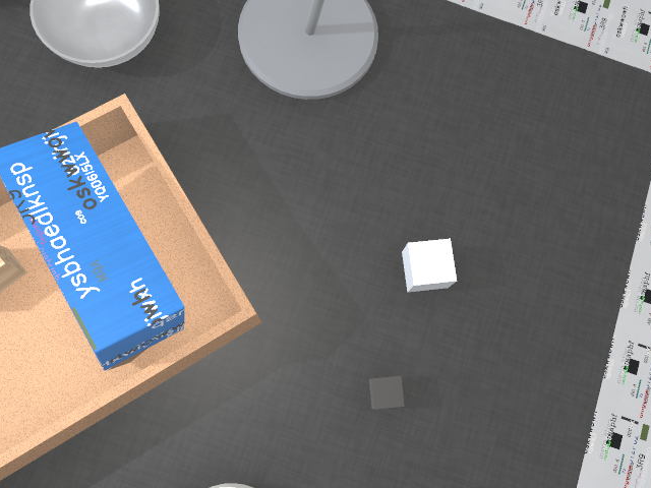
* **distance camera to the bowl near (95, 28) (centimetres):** 75
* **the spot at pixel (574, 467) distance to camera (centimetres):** 65
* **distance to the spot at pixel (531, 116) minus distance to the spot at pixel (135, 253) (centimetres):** 17
